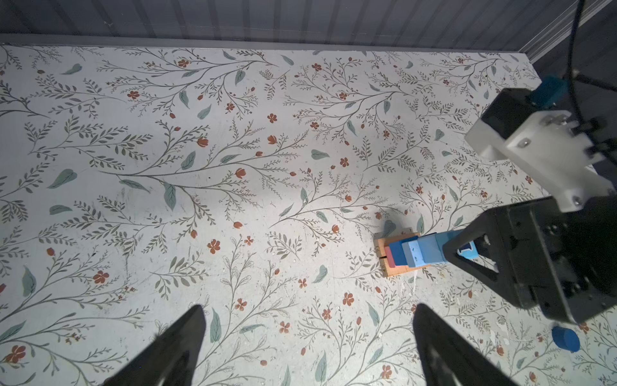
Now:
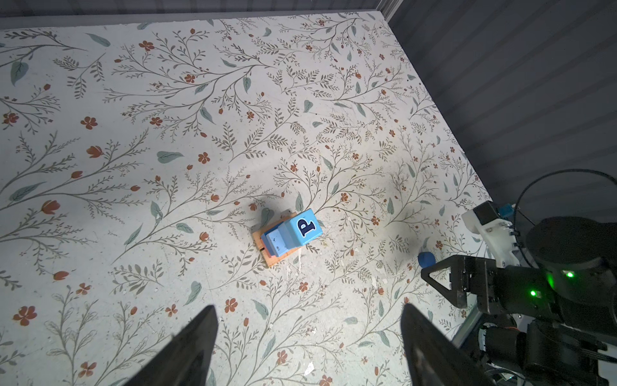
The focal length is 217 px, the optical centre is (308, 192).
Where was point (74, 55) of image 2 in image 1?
[271, 69]
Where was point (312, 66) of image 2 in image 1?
[447, 99]
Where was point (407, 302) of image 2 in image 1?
[533, 379]
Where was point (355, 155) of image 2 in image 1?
[483, 193]
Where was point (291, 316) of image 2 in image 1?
[400, 334]
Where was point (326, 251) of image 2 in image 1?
[442, 282]
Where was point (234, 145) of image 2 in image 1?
[369, 156]
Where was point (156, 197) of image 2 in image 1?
[306, 185]
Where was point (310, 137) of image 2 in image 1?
[438, 164]
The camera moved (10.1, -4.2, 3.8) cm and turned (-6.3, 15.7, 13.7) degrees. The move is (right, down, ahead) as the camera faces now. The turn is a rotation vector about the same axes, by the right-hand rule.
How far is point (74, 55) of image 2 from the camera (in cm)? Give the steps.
Match in image 1: (271, 69)
Lens distortion: small, but non-square pixels can throw off triangulation
Depth by eye ≈ 30.1 cm
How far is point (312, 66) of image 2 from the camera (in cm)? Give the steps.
Match in image 1: (447, 99)
Lens distortion: small, but non-square pixels can throw off triangulation
Depth by eye ≈ 46.5 cm
